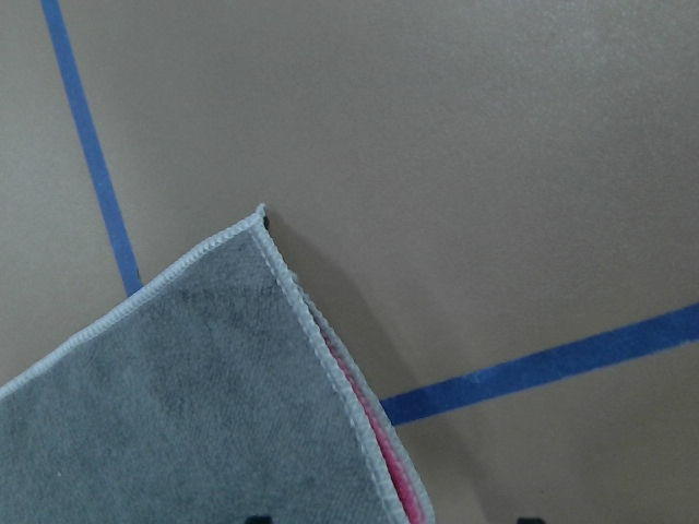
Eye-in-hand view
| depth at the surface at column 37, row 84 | 24.5 cm |
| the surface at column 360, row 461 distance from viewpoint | 17.5 cm |
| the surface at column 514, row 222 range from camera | 16.6 cm |
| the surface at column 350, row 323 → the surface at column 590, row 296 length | 8.1 cm |
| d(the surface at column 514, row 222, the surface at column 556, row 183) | 1.7 cm |
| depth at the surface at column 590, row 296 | 15.7 cm |
